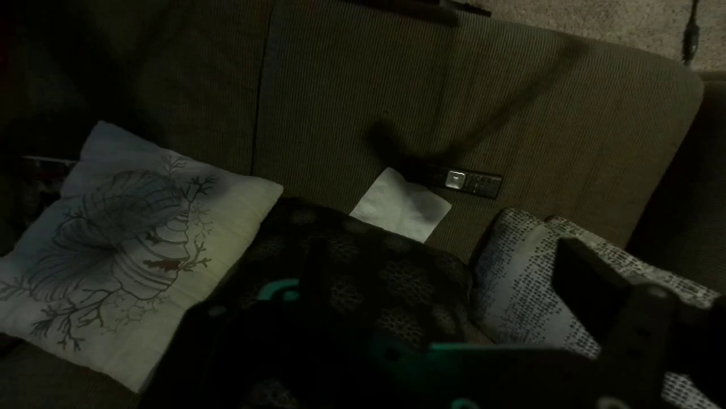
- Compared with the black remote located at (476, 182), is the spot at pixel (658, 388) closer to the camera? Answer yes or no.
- yes
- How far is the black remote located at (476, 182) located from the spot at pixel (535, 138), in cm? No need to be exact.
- around 14 centimeters
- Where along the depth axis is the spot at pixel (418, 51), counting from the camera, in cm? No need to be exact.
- around 77 centimeters
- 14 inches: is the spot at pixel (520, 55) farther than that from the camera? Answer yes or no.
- yes
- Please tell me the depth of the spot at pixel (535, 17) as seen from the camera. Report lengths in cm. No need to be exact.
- around 112 centimeters
